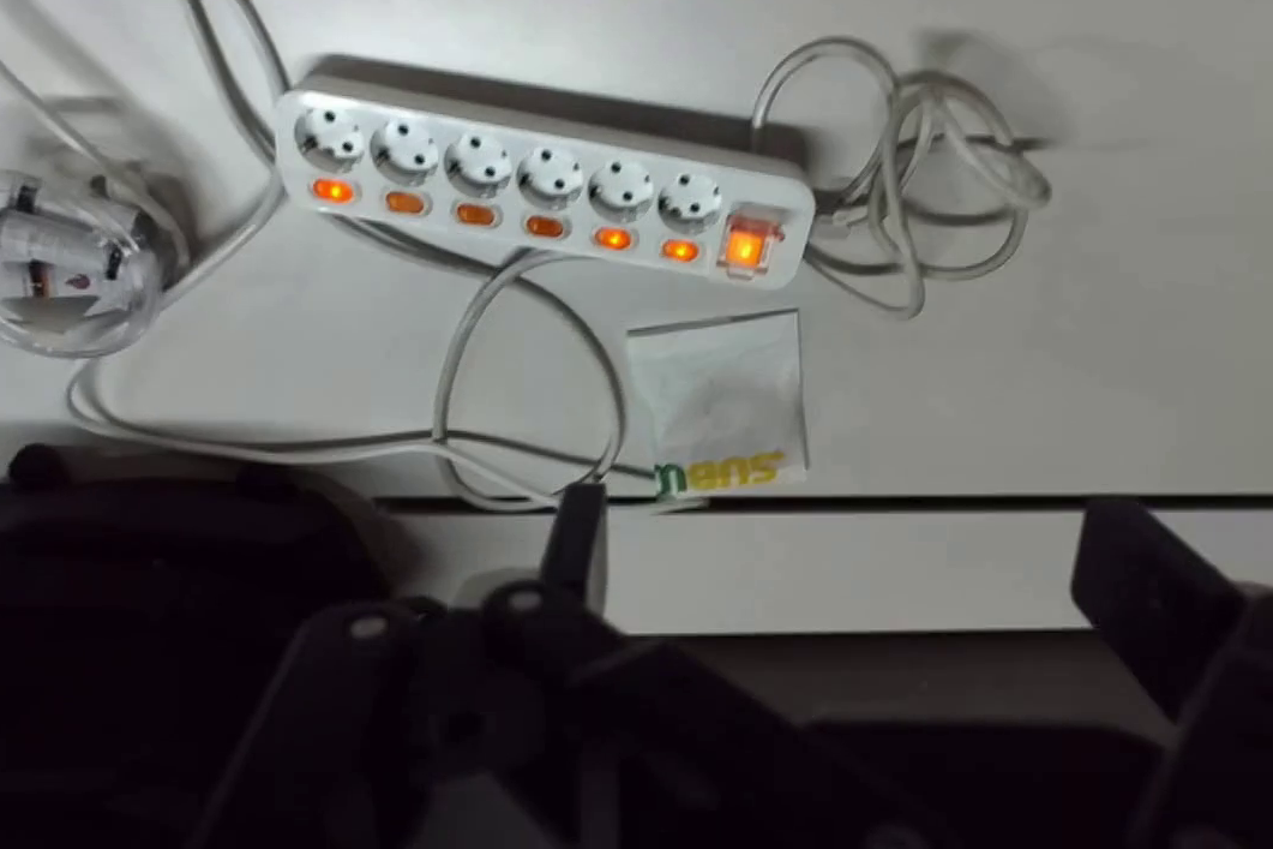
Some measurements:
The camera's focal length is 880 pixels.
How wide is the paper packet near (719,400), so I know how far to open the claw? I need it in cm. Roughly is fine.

13 centimetres

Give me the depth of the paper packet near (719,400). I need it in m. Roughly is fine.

0.66 metres

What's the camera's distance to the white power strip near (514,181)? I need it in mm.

518 millimetres

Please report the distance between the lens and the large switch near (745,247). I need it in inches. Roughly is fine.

21 inches

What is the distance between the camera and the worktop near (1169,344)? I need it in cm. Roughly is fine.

67 centimetres

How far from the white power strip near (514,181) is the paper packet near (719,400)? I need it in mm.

231 millimetres

